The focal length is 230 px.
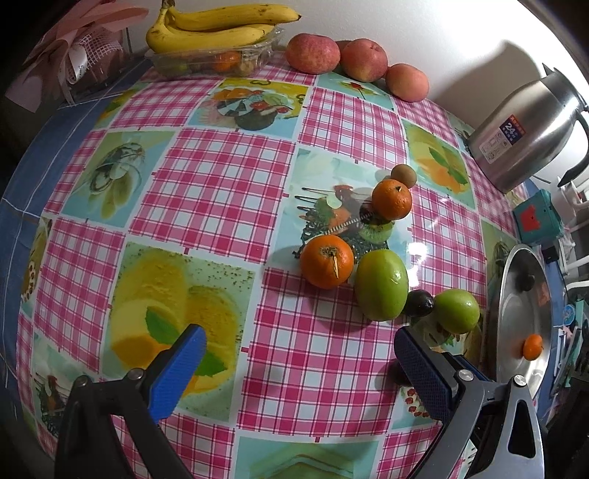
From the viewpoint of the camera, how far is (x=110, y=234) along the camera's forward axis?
14.5 centimetres

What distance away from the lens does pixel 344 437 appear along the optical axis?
0.134m

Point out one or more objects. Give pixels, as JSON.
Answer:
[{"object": "steel kettle", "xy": [522, 129]}]

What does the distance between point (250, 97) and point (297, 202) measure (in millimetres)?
153

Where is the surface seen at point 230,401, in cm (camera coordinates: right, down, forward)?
(-4.7, 9.9, 13.1)

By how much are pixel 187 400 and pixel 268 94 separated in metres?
0.313

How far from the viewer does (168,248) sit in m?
0.153

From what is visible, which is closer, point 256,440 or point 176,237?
point 256,440

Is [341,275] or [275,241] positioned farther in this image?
[275,241]

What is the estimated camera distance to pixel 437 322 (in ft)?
0.571

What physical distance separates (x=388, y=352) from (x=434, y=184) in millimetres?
192

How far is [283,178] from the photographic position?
0.186m

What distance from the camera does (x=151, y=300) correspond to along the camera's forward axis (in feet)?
0.461

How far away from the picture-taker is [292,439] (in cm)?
12.9

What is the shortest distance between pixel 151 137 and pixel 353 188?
0.217 metres

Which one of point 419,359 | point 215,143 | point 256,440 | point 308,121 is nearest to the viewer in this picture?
point 419,359

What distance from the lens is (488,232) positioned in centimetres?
22.0

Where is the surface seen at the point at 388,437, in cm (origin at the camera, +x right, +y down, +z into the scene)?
(7.7, 15.2, 13.8)
